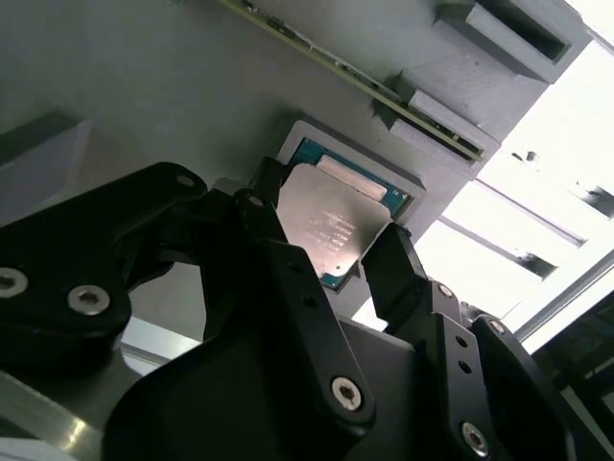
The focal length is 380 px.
How far away does point 145,74 sit from the point where this was shot, in cm? The z-distance from the camera to point 145,74 is 13.4cm.
The cpu at pixel 330,230 — depth, in cm? In this image, the depth of the cpu at pixel 330,230 is roughly 15.0cm.
How far off is point 316,157 from whoever took this picture, in cm? From the lens, point 316,157 is about 13.8cm away.
How distant is the cpu at pixel 330,230 from point 233,108, in cm? As the crow flies, point 233,108 to the cpu at pixel 330,230 is 5.9cm.
Straight-line distance, point 145,74 to point 316,157, in cm? The segment joining point 145,74 and point 316,157 has a length of 6.8cm.
Is point 380,254 less than 6cm away from where the picture was taken? no
Find the real distance, not the image one, between point 380,254 and point 573,339. In cm, please. The actual distance between point 380,254 and point 573,339 is close to 156.6cm.
